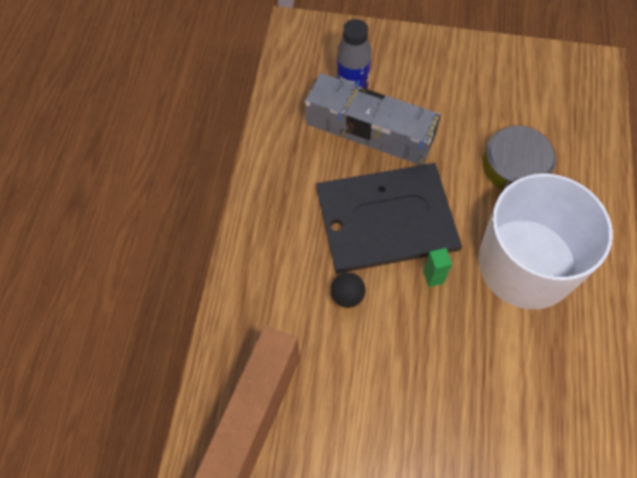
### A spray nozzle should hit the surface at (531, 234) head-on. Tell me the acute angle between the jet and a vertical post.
0 deg

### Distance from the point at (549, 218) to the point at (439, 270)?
0.16 metres

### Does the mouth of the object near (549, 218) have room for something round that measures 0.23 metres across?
No

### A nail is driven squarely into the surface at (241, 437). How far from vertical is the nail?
0 deg

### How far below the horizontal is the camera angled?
65 deg

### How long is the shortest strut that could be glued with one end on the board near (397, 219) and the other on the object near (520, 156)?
0.06 metres

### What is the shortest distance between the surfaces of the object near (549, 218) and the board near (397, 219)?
0.02 metres

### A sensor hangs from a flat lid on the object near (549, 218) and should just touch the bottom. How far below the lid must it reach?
0.10 metres

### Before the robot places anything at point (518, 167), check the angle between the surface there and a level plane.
0 deg

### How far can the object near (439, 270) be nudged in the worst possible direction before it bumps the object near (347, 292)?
0.07 metres

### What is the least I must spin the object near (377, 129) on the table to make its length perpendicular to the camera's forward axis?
23 deg

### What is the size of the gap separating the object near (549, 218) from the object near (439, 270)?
0.04 metres

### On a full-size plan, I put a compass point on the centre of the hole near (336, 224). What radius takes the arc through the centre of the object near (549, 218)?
0.23 metres

